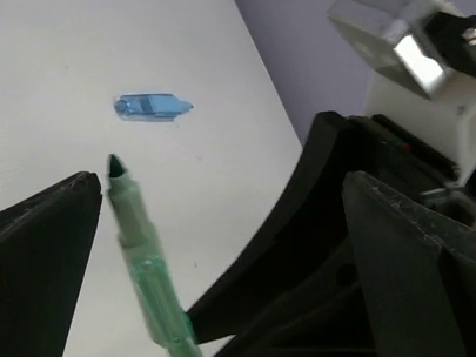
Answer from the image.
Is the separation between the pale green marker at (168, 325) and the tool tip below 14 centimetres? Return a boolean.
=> True
